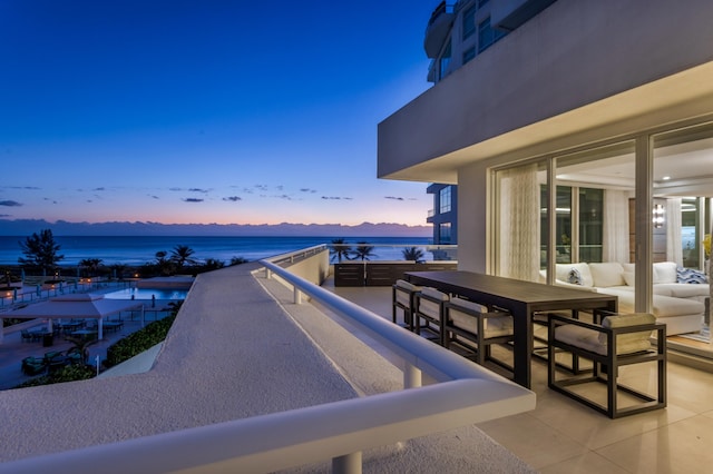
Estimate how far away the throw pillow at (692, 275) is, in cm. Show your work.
Edges: (676, 275), (707, 276)
Actual size: about 36.4 cm
Size in pixels = sqrt((707 - 676)^2 + (276 - 275)^2) = 31 px
Focal length: about 360 px
Depth = focal length * actual size / size in pixels = 360 * 36.4 / 31 = 422.7 cm
